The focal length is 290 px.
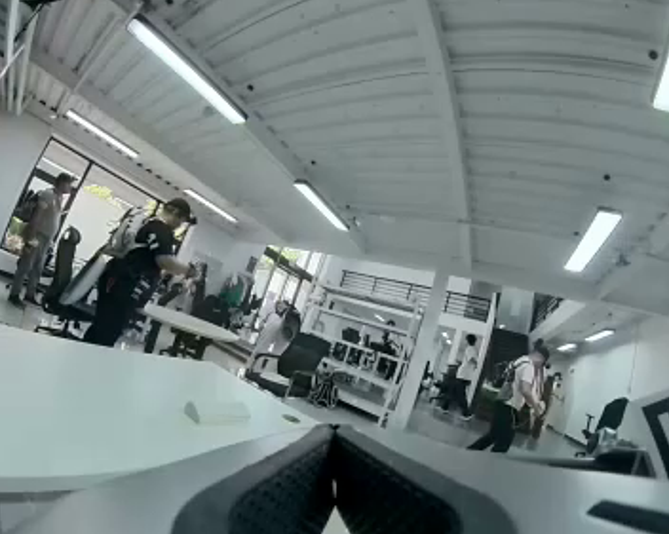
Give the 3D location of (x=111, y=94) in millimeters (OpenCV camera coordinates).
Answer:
(-2764, -2223, 2772)

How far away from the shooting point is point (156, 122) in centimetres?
323.8

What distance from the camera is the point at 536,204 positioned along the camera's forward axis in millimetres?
2618

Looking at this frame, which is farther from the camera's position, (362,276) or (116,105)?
(362,276)

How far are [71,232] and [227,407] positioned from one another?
2806 mm

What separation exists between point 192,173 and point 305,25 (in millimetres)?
3119

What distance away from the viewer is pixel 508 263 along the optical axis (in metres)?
4.02

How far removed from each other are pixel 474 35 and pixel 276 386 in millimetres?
2973

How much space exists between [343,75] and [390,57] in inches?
16.47

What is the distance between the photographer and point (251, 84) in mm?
2338

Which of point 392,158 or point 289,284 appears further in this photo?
point 289,284

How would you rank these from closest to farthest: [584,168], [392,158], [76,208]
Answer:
[584,168] < [392,158] < [76,208]

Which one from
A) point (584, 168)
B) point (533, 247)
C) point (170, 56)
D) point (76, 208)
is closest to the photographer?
point (170, 56)

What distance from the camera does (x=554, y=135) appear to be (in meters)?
1.81

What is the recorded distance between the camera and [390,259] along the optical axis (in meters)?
4.77

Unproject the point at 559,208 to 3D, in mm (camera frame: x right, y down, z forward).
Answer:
(2301, -633, 2512)

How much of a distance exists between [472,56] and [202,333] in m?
2.63

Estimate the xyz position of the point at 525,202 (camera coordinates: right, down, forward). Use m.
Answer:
(1.987, -0.696, 2.679)

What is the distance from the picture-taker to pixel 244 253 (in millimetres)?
5396

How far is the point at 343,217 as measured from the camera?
12.581 feet

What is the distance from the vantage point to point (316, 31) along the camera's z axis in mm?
1701

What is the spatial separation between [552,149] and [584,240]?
2.840 feet
